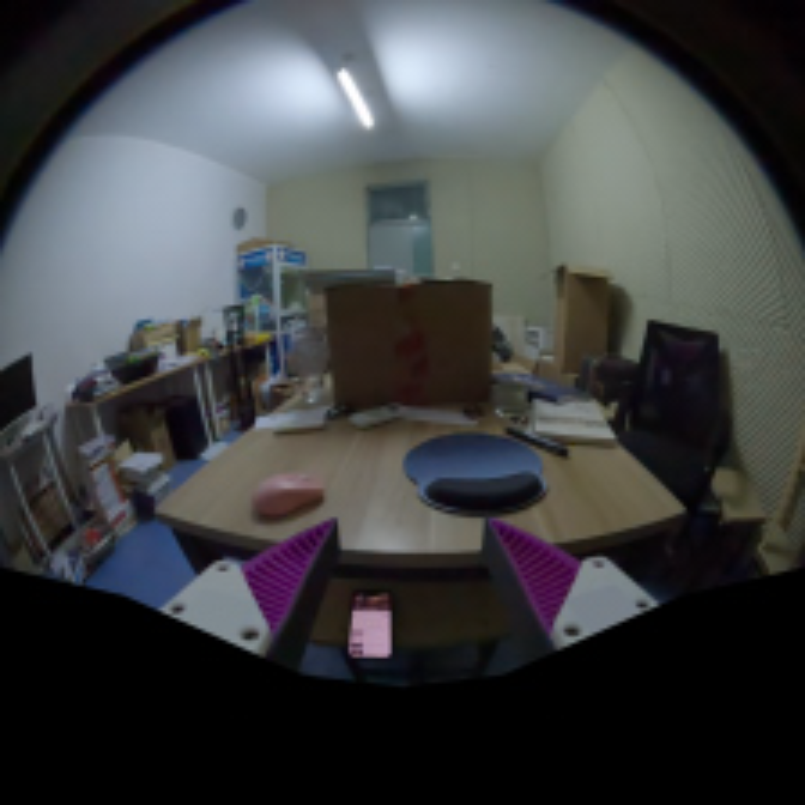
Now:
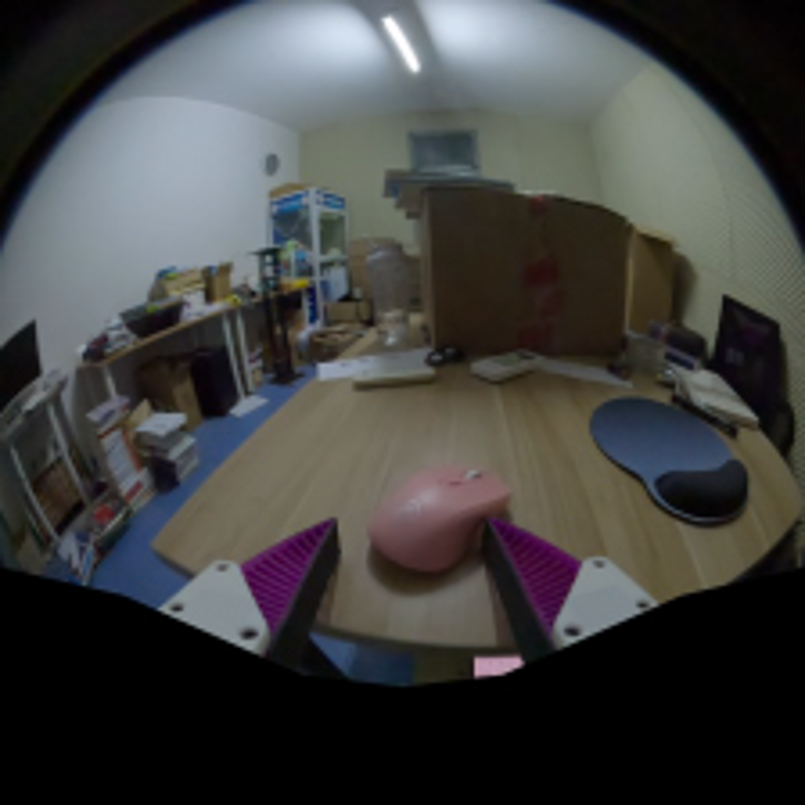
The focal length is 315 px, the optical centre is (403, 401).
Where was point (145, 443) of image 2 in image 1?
[127, 479]
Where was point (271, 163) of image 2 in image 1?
[239, 217]
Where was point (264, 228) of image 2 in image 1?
[232, 282]
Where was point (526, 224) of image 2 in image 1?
[395, 309]
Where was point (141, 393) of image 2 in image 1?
[123, 433]
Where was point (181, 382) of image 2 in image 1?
[157, 427]
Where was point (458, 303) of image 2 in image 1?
[348, 373]
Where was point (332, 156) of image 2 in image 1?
[295, 210]
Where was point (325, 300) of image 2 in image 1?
[285, 352]
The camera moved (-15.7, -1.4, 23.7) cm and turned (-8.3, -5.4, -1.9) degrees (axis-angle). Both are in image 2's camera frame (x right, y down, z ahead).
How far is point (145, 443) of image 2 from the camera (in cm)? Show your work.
Same point in image 1: (127, 479)
Lens distortion: too large to triangulate
Estimated depth ~ 121.2 cm
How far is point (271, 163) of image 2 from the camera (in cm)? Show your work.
Same point in image 1: (239, 217)
Lens distortion: too large to triangulate
Estimated depth ~ 270.3 cm
